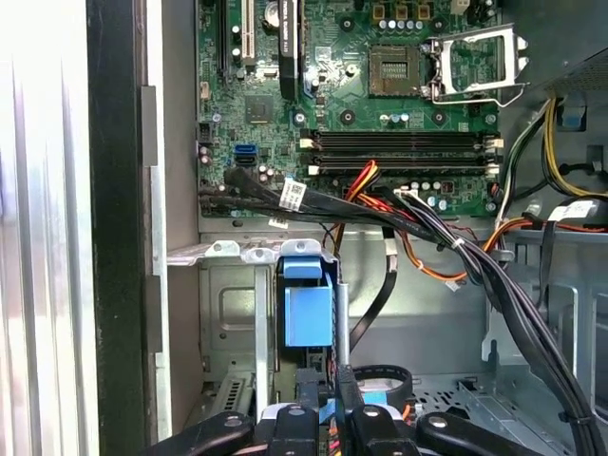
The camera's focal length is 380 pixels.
the spot at pixel [80, 343] distance from viewpoint: 13 inches
Distance (the spot at pixel [169, 382], the spot at pixel [80, 343]): 8 inches
viewer distance to the spot at pixel [513, 131]: 12 inches
the spot at pixel [308, 20] depth from viewpoint: 12 inches
the spot at pixel [55, 332] observed depth: 13 inches
